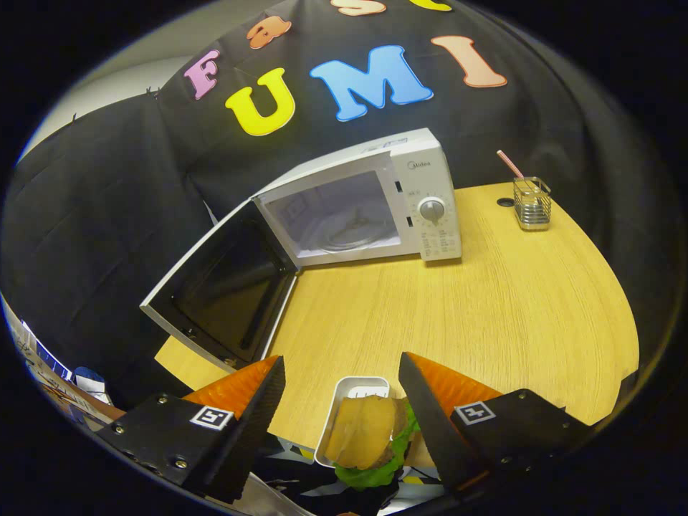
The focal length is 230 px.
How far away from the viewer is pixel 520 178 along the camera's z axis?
384mm

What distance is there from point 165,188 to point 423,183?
1.169 m

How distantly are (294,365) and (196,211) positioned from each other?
3.555 ft

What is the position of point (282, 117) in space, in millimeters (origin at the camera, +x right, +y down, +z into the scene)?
(-226, -599, 701)

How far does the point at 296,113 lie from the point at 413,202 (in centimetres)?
65.7

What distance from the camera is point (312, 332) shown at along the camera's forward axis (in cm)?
40.9

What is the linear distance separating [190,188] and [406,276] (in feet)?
3.863

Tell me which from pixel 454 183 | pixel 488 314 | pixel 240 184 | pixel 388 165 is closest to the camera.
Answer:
pixel 488 314

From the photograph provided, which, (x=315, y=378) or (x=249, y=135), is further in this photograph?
(x=249, y=135)

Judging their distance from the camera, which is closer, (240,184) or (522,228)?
(522,228)

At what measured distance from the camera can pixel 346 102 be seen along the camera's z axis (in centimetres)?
60.9

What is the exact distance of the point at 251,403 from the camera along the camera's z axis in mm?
79

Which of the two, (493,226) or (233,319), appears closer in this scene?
(233,319)

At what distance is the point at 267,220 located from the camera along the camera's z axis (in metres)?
0.487

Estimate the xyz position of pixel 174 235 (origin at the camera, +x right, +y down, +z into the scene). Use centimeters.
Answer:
(-81.7, -13.5, 91.7)

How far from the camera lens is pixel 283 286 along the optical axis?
507 mm

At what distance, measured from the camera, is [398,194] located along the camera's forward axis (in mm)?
370

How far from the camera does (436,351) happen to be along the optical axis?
0.282m

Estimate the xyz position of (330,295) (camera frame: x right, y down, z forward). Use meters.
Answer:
(-0.027, 0.089, 0.476)

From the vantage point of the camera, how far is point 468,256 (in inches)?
15.96

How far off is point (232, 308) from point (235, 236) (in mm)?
146

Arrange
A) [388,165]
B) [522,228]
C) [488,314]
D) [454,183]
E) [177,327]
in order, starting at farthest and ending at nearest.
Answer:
[454,183] → [522,228] → [388,165] → [488,314] → [177,327]

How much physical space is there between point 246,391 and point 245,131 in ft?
3.338
